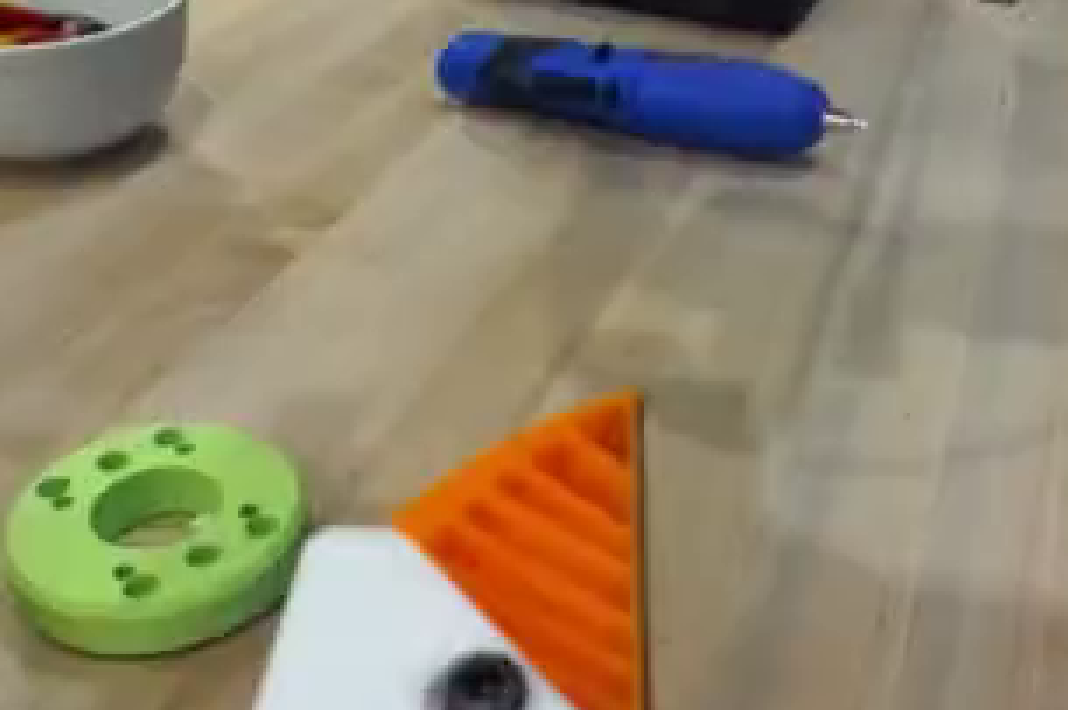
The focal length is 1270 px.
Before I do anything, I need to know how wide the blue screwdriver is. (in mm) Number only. 41
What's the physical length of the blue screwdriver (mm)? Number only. 226
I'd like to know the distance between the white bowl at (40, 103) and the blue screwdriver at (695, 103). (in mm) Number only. 300
